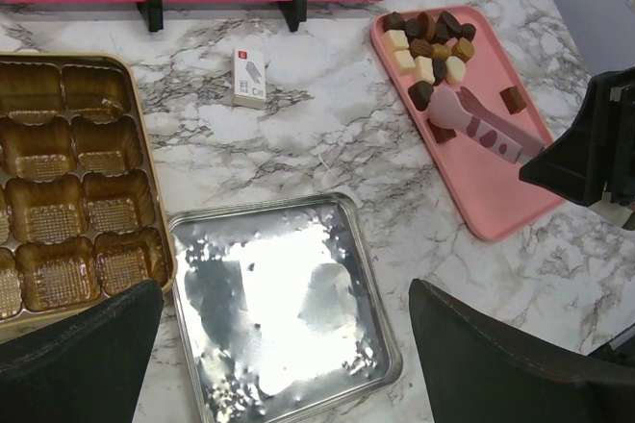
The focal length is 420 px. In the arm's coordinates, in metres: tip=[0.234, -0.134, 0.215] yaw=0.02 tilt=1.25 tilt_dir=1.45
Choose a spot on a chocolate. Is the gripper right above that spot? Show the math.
Chocolate: pixel (420, 90)
Where the gripper would land: (192, 342)
Offset right in the image ≈ 0.236 m
Offset up in the image ≈ 0.294 m
Image right, in the arm's axes = (cos(yaw), sin(yaw)) = (cos(0.02), sin(0.02)) = (1.000, 0.020)
Image up, in the arm's axes = (-sin(yaw), cos(yaw)) = (-0.020, 1.000)
Move = offset right × image right + offset up × image up = 0.236 × (1.000, 0.020) + 0.294 × (-0.020, 1.000) = (0.230, 0.299) m
Target = tip + move = (0.234, -0.134) + (0.230, 0.299) = (0.464, 0.165) m
Distance to move = √(0.230² + 0.299²) = 0.377 m
Lined up (within 0.02 m)? 0.377 ≥ 0.02, so no
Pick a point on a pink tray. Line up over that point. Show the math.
Pink tray: pixel (499, 202)
Where the gripper would land: (192, 342)
Offset right in the image ≈ 0.356 m
Offset up in the image ≈ 0.180 m
Image right, in the arm's axes = (cos(yaw), sin(yaw)) = (cos(0.02), sin(0.02)) = (1.000, 0.020)
Image up, in the arm's axes = (-sin(yaw), cos(yaw)) = (-0.020, 1.000)
Move = offset right × image right + offset up × image up = 0.356 × (1.000, 0.020) + 0.180 × (-0.020, 1.000) = (0.352, 0.187) m
Target = tip + move = (0.234, -0.134) + (0.352, 0.187) = (0.586, 0.053) m
Distance to move = √(0.352² + 0.187²) = 0.399 m
Already lined up (within 0.02 m)? 0.399 ≥ 0.02, so no
